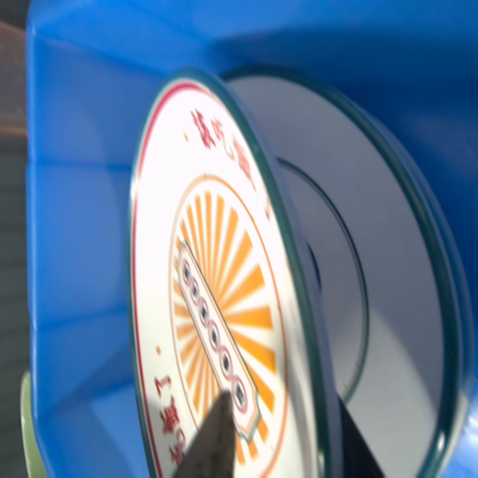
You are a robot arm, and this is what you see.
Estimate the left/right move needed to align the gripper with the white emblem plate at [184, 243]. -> 46 mm left.
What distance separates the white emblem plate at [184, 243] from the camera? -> Around 162 mm.
